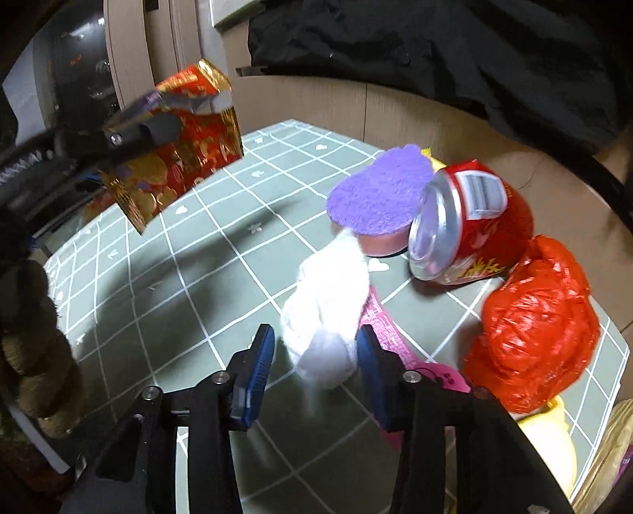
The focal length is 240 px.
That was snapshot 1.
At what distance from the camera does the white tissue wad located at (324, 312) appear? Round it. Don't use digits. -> Twelve centimetres
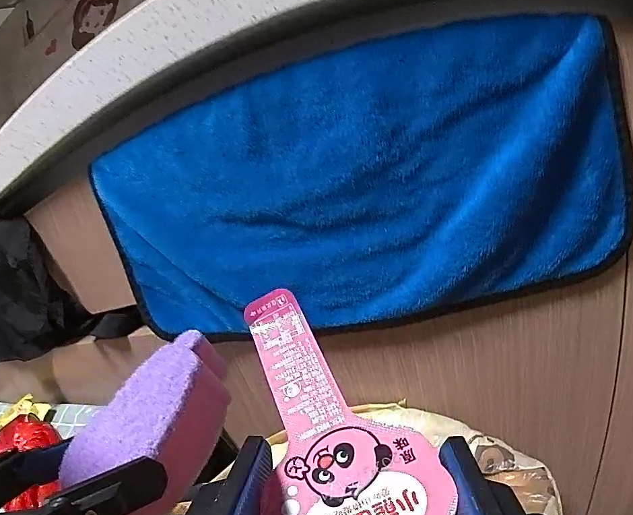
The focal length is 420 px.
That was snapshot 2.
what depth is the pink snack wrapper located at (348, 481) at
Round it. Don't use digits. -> Ten centimetres
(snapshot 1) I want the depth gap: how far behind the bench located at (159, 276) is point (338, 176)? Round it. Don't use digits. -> Eight centimetres
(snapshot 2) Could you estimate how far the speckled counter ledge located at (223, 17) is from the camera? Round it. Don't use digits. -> Twenty-one centimetres
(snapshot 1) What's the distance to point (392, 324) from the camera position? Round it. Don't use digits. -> Thirteen centimetres
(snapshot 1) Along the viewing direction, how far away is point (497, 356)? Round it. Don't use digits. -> Eight centimetres
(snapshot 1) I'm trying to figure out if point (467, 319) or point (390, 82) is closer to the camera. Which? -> Point (467, 319)
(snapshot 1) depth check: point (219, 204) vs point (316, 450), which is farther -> Point (219, 204)
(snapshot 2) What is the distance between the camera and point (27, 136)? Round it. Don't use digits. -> Twenty-eight centimetres
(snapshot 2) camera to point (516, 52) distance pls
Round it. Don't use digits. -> Eighteen centimetres
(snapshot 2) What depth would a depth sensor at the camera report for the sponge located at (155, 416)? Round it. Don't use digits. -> Sixteen centimetres
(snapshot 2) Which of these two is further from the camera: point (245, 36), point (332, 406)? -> Point (245, 36)
